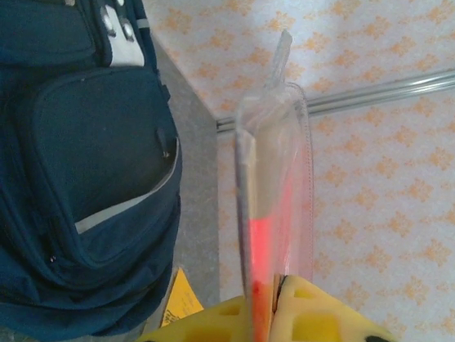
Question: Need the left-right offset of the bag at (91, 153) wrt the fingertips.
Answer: For the bag at (91, 153): 13.0 cm left.

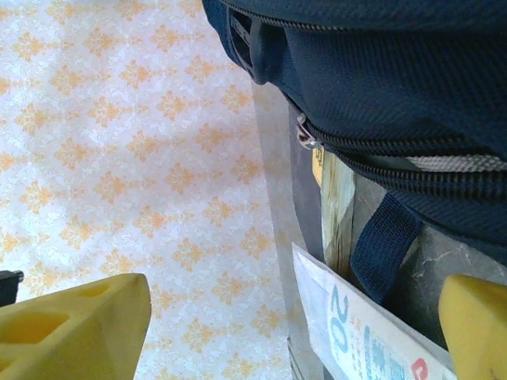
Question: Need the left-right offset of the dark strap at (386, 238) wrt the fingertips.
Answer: For the dark strap at (386, 238): 3.8 cm right.

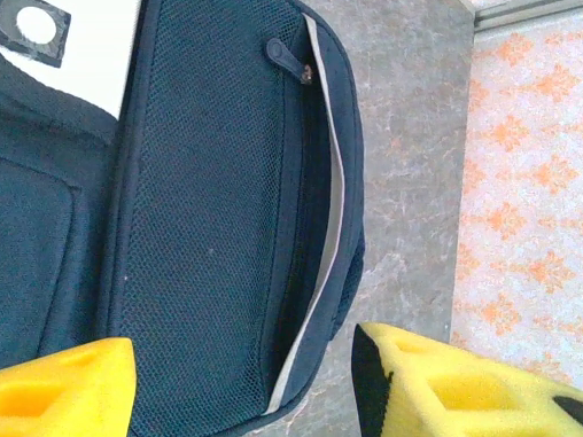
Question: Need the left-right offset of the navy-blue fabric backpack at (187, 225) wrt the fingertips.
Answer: For the navy-blue fabric backpack at (187, 225): 2.5 cm left.

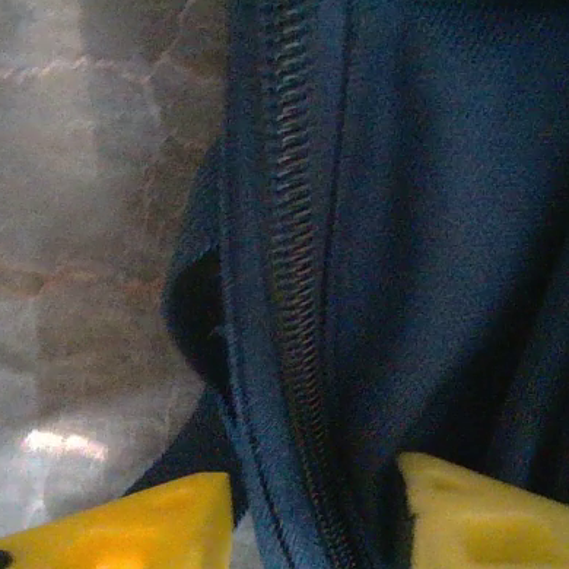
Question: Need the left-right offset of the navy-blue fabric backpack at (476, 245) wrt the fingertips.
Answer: For the navy-blue fabric backpack at (476, 245): 3.1 cm right.

